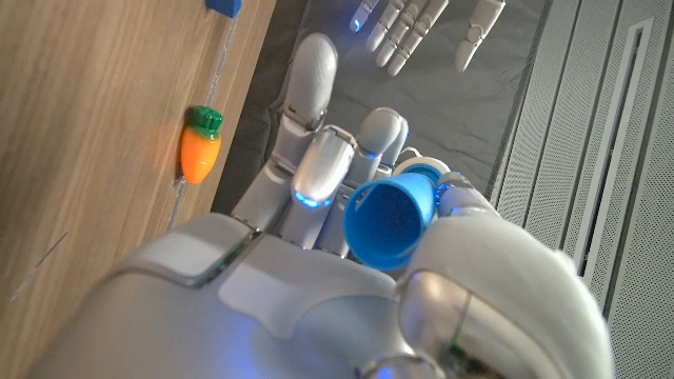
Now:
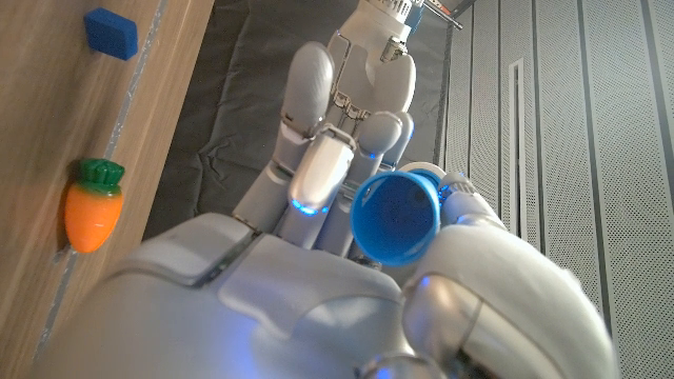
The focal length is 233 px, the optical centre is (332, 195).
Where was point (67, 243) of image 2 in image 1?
[181, 174]
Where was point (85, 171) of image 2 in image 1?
[197, 116]
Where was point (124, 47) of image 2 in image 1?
[232, 5]
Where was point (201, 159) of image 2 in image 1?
[270, 114]
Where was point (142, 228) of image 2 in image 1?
[220, 173]
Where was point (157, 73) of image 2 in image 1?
[244, 28]
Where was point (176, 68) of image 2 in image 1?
[256, 24]
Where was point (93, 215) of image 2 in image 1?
[200, 154]
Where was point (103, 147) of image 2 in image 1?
[205, 97]
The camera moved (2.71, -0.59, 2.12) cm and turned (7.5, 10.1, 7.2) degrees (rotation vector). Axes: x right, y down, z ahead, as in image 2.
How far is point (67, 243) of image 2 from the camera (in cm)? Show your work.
Same point in image 1: (181, 174)
Lens distortion: small
With the camera's turn undone = (181, 174) rotated by (-7.5, -10.1, -7.2) degrees = (114, 229)
Parallax in x = 114 - 67 = 47 px
Pixels from centre = 114 - 332 = -218 px
Depth = (focal length × move right - pixels from centre × move ahead) / parallax = (233 × 2.71 - (-218) × 2.12) / 47 = (631.43 - (-462.16)) / 47 = 1093.59 / 47 = 23.3 cm
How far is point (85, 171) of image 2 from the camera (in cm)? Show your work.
Same point in image 1: (197, 116)
Lens distortion: small
With the camera's turn undone = (197, 116) rotated by (-7.5, -10.1, -7.2) degrees = (133, 162)
Parallax in x = 133 - 85 = 48 px
Pixels from centre = 133 - 332 = -199 px
Depth = (focal length × move right - pixels from centre × move ahead) / parallax = (233 × 2.71 - (-199) × 2.12) / 48 = (631.43 - (-421.88)) / 48 = 1053.31 / 48 = 21.9 cm
